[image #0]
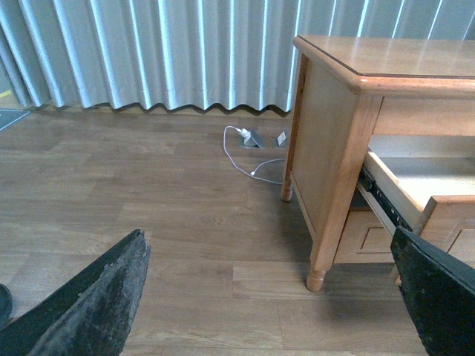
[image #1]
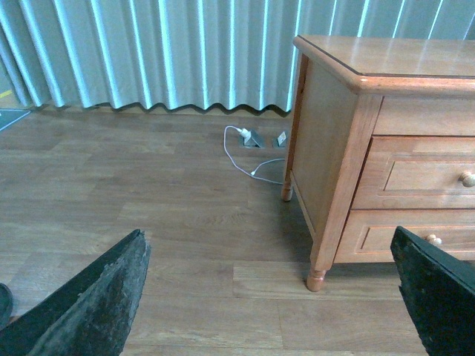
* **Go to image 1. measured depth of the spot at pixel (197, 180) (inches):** 44.3
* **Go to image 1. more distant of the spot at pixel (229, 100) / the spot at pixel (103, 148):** spot at pixel (229, 100)
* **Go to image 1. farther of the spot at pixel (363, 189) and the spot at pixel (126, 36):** spot at pixel (126, 36)
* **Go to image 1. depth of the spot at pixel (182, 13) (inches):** 56.1
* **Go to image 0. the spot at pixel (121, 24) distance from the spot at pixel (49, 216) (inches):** 40.4
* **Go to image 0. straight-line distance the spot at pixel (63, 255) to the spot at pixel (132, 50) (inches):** 44.7
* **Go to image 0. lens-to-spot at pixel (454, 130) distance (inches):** 18.3
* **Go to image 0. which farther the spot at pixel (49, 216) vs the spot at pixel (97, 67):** spot at pixel (97, 67)
